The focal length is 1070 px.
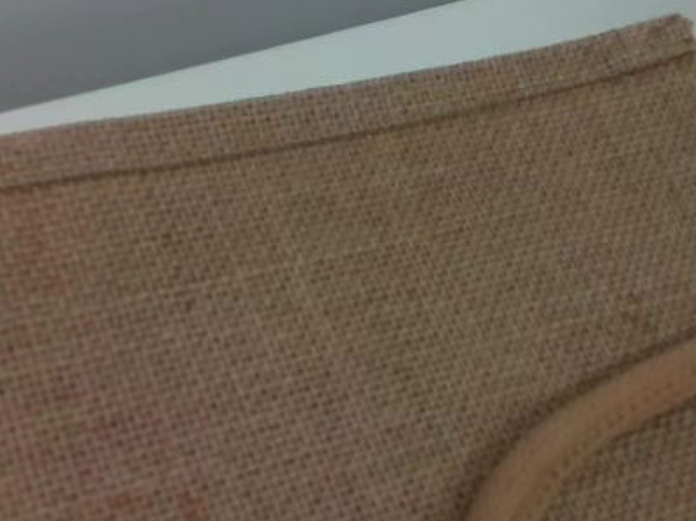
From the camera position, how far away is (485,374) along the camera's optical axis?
0.21m

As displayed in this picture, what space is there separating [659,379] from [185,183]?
0.10 m

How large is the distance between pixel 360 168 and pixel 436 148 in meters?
0.02

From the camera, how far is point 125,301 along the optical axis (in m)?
0.20

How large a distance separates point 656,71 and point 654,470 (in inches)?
4.04

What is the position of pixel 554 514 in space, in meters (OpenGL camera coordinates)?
(0.039, -0.048, -0.203)

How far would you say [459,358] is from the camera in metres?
0.21

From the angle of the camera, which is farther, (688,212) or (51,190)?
(688,212)

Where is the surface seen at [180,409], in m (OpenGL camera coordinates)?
(-0.030, -0.027, -0.191)

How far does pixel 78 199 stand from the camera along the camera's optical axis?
0.20 meters

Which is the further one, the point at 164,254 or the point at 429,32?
the point at 429,32

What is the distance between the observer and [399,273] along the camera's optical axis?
219 mm

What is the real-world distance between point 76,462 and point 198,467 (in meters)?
0.02

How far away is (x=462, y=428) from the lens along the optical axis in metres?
0.21

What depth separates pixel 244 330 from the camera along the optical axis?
0.665ft

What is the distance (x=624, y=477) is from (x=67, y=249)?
11.6cm

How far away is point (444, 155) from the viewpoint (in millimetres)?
237

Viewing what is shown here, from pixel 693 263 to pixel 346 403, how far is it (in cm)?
9.3

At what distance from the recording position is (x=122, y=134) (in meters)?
0.21

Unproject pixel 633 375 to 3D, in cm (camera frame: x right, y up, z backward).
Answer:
(5.7, -2.3, -21.7)

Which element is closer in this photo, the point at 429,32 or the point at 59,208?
the point at 59,208

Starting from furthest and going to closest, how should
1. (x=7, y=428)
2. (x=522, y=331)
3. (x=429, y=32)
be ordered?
(x=429, y=32)
(x=522, y=331)
(x=7, y=428)

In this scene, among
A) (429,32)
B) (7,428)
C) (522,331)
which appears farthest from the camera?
(429,32)
